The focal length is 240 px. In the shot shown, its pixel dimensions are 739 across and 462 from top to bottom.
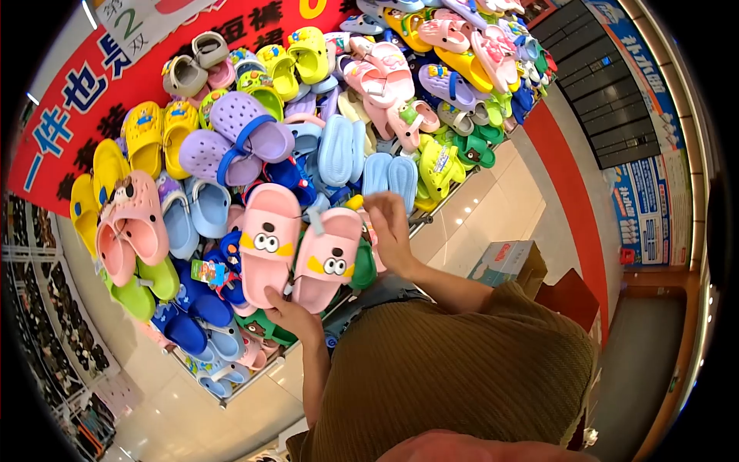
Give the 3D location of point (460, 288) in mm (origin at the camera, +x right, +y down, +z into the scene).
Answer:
(171, 105, 393)

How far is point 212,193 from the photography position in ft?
1.441

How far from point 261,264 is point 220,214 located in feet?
0.542

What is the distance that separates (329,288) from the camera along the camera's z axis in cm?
41.9

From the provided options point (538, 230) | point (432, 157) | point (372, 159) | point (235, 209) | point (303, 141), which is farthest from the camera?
point (538, 230)

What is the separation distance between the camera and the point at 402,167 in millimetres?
643

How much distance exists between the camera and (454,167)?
0.666m

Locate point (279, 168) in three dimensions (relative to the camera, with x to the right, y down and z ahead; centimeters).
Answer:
(-18.0, -13.0, 46.2)

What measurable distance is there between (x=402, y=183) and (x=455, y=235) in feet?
4.790

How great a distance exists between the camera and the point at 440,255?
183.3 centimetres

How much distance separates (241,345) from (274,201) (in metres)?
0.372

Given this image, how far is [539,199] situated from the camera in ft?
7.039

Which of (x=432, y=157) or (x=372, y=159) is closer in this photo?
(x=432, y=157)

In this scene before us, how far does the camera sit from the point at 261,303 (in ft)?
1.223

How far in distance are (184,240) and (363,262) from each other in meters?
0.395

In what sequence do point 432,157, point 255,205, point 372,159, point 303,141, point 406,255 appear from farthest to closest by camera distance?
point 372,159
point 432,157
point 303,141
point 406,255
point 255,205

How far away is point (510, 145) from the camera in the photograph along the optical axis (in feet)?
6.290

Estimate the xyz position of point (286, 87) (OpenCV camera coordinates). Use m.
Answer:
(-0.212, -0.385, 0.528)

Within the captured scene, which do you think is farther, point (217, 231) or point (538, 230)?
point (538, 230)

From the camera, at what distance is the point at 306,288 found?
1.334ft

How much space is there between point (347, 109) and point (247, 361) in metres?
0.755

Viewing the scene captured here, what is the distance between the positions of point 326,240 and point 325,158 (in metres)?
0.223
